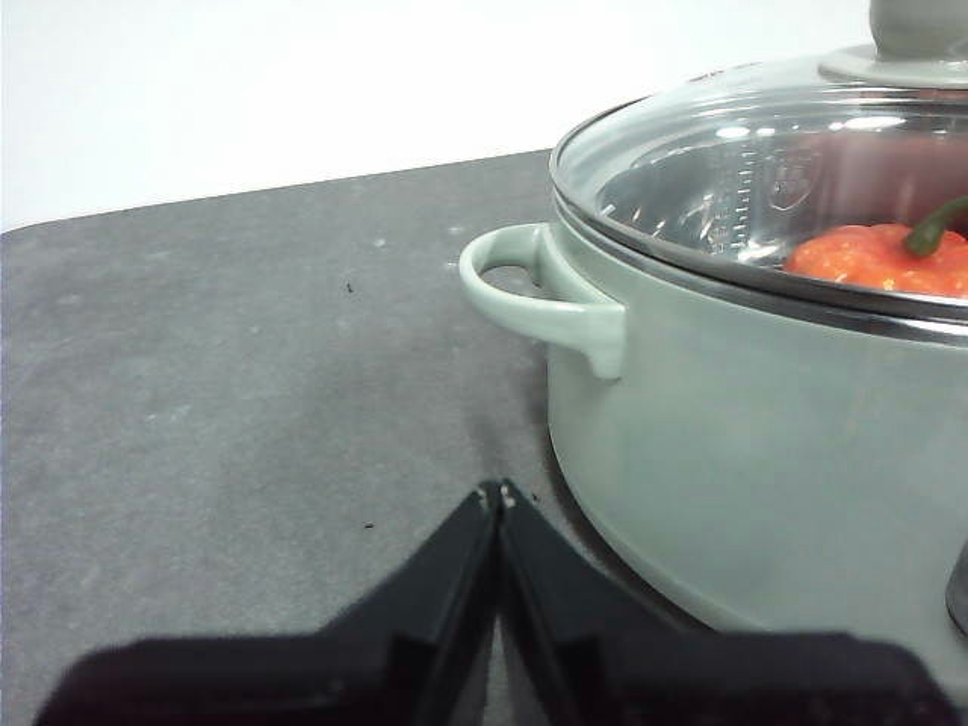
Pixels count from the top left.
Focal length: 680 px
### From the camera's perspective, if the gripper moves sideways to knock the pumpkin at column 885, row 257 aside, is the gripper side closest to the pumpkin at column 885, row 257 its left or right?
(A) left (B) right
B

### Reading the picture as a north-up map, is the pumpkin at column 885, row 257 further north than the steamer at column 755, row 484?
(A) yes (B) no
A

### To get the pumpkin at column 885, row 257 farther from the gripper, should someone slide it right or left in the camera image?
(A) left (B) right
B

